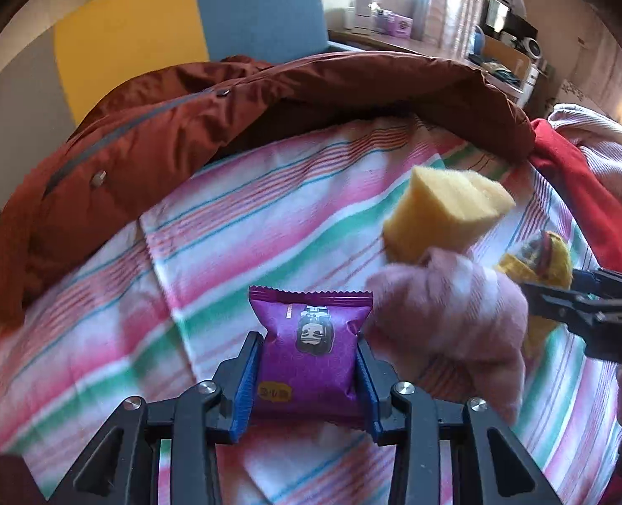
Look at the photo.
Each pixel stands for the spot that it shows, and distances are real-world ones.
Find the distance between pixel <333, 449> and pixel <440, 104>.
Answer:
33.6 centimeters
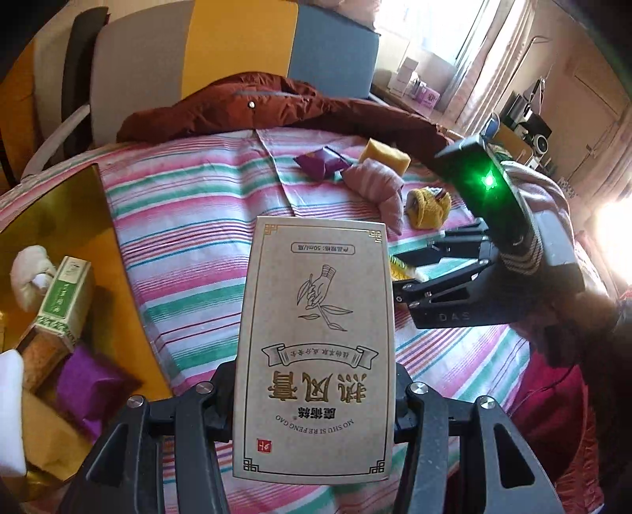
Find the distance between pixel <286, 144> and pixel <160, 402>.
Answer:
37.2 centimeters
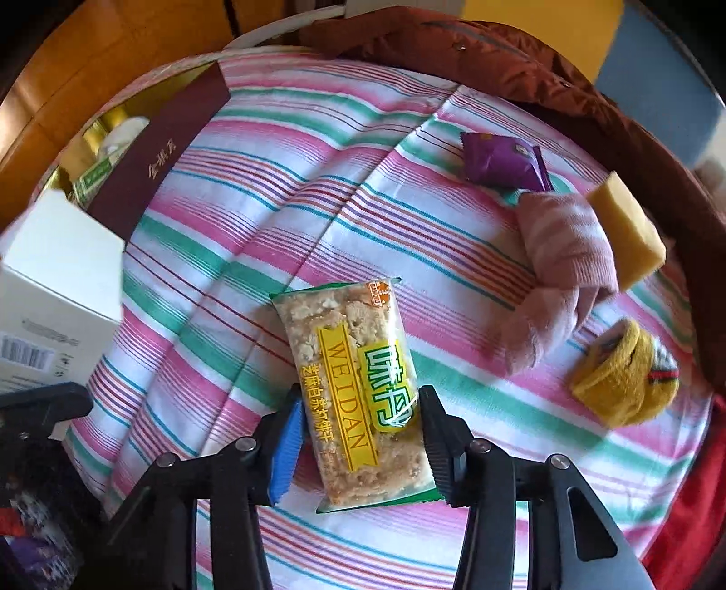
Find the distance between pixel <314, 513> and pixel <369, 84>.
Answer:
35.6 centimeters
